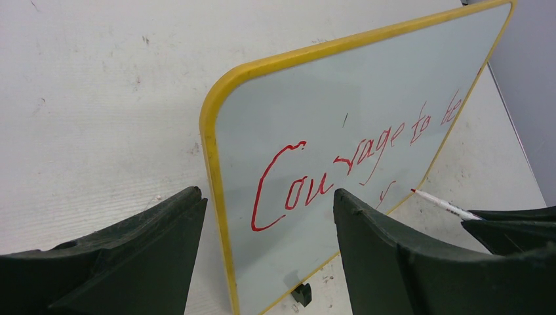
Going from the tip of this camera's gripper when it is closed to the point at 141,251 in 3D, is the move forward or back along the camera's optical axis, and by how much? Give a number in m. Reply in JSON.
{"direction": "back", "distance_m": 0.067}

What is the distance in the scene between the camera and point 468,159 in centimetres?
57.6

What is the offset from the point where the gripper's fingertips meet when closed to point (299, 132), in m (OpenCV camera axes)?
(0.019, -0.035, 0.025)

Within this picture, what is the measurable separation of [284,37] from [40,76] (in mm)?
327

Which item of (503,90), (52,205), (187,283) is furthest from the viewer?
(503,90)

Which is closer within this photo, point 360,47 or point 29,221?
point 360,47

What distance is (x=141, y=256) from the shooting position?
3.26 inches

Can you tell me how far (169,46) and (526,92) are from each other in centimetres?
85.9

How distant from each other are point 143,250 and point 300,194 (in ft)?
0.47

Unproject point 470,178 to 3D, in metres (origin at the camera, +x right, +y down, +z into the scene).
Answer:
(0.388, 0.034, 0.562)

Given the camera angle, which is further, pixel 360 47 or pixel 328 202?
pixel 328 202

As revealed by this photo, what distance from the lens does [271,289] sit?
286 millimetres

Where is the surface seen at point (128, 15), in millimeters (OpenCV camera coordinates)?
(-190, -186, 359)

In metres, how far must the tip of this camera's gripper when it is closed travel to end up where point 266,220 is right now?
0.06

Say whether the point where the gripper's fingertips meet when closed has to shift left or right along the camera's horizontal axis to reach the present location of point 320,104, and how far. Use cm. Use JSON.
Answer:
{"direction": "right", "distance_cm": 3.2}

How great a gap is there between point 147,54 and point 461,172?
58.7 cm

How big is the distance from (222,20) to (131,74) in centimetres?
15.9

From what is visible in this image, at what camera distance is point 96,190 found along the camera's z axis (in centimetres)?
29.6

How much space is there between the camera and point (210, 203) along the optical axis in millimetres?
343

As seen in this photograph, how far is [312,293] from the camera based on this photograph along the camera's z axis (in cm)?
36.1

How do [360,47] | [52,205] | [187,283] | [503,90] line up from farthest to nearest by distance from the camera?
[503,90]
[52,205]
[360,47]
[187,283]

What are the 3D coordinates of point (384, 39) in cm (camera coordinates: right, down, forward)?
(6.8, -7.7, 17.8)

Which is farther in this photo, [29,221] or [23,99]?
[23,99]

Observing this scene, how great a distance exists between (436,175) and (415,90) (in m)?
0.34

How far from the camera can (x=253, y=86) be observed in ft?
0.44

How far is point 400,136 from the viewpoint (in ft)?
0.91

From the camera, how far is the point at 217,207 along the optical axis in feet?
0.54
